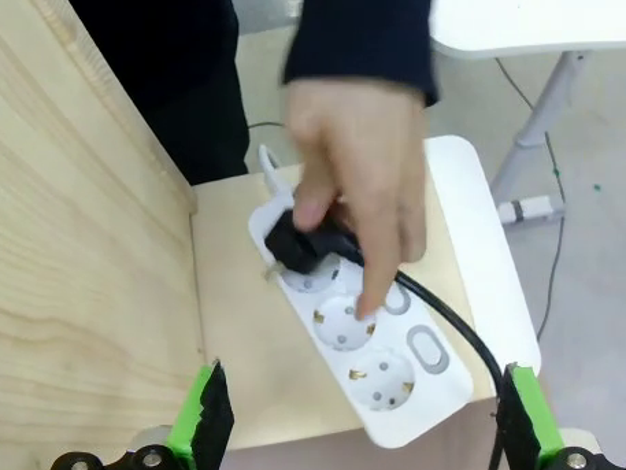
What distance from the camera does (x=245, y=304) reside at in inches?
13.55

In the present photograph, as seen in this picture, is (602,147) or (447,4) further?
(602,147)

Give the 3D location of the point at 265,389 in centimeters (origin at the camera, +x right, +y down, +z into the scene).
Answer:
(-3.3, 10.4, 32.3)

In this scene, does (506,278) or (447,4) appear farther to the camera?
(447,4)

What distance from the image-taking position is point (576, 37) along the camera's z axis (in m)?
0.483

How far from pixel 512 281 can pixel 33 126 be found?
1.004 ft

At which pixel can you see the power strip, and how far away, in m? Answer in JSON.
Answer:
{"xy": [363, 337], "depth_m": 0.289}

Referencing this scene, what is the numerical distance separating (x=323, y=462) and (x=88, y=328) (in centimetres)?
23.6

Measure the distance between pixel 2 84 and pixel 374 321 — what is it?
232mm

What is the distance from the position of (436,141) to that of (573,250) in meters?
1.146

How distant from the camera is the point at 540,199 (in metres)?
1.320

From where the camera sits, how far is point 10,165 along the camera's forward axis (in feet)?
0.464

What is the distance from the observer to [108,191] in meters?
0.224

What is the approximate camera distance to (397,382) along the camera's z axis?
0.913 ft

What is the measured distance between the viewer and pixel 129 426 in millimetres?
194

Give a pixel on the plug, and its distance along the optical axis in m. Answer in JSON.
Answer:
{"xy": [308, 245], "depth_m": 0.289}

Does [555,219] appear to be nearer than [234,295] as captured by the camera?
No

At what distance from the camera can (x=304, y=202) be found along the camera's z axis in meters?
0.267

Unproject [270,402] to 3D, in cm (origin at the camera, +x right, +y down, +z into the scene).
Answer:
(-2.9, 11.2, 31.9)
